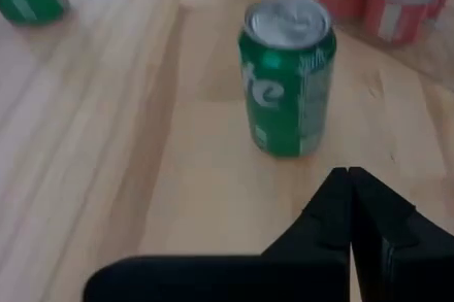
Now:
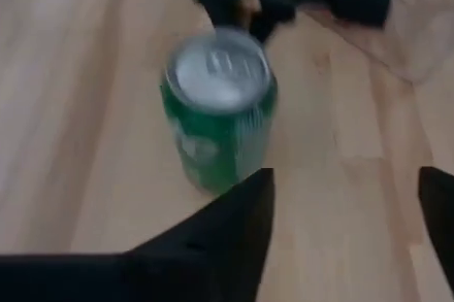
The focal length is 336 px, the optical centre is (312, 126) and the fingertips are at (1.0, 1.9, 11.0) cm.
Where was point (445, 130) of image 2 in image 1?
out of view
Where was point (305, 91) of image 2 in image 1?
[358, 111]
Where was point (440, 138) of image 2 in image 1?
out of view
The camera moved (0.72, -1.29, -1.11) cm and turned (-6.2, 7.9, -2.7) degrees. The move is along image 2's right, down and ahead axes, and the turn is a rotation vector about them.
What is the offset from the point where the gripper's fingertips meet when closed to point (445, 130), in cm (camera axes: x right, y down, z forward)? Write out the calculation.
Match in image 1: out of view, so can't triangulate
Estimated depth ≈ 34.4 cm
Right of the camera = (x - centre x) × depth / focal length = (445 - 312) × 34.4 / 336 = 13.6 cm
Down from the camera = (y - centre y) × depth / focal length = (130 - 126) × 34.4 / 336 = 0.4 cm
From the fingertips = (right, down, depth) - fingertips = (13.6, 0.4, 34.4) - (1.0, 1.9, 11.0) = (12.6, -1.5, 23.4) cm
Between the fingers? no
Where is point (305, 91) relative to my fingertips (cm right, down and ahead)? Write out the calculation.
Match in image 1: (358, 111)
Lens distortion: small
Corrected for the turn = (358, 111) rotated by (6.2, -7.9, 2.7) degrees = (313, 76)
Shift in y = 76 - 91 = -15 px
Pixels from centre = 76 - 126 = -50 px
Depth = (focal length × move down - pixels from centre × move ahead) / shift = (336 × (-1.29) - (-50) × (-1.11)) / (-15) = (-433.44 - 55.5) / (-15) = -488.94 / (-15) = 32.6 cm
Right of the camera = (x - centre x) × depth / focal length = (305 - 312) × 32.6 / 336 = -0.7 cm
Down from the camera = (y - centre y) × depth / focal length = (91 - 126) × 32.6 / 336 = -3.4 cm
From the fingertips = (right, down, depth) - fingertips = (-0.7, -3.4, 32.6) - (1.0, 1.9, 11.0) = (-1.7, -5.3, 21.6) cm
Between the fingers? no
